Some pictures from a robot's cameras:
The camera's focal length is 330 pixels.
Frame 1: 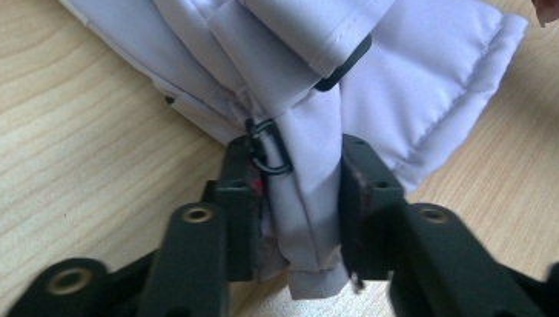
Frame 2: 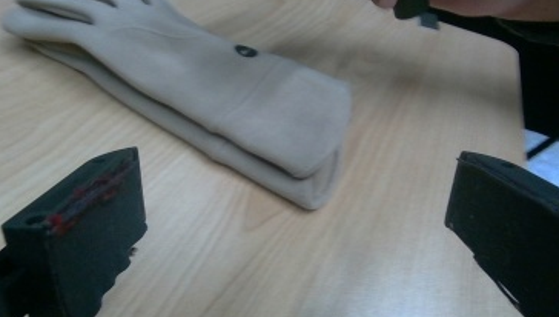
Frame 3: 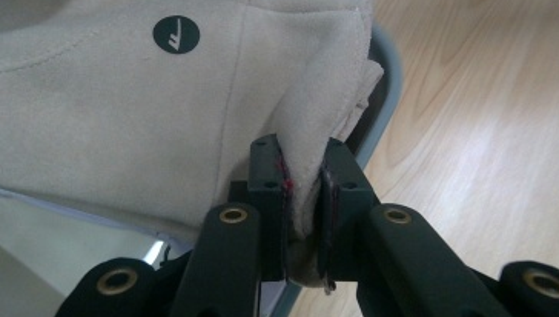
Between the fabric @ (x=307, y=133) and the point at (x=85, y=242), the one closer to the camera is the fabric @ (x=307, y=133).
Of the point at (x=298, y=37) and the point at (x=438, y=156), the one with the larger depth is the point at (x=438, y=156).
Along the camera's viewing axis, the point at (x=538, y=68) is 9.2 in out.
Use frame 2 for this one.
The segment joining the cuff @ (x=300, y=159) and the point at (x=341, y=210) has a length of 1.3 in.
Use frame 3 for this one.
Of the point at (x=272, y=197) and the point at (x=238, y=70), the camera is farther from the point at (x=238, y=70).
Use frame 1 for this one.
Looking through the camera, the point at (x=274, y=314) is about 4.2 in away.
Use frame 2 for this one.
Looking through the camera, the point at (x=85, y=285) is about 2.7 in away.
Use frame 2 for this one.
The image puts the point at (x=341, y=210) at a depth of 6.7 in.
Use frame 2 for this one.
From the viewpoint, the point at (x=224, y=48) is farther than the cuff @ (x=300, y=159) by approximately 1.5 in.
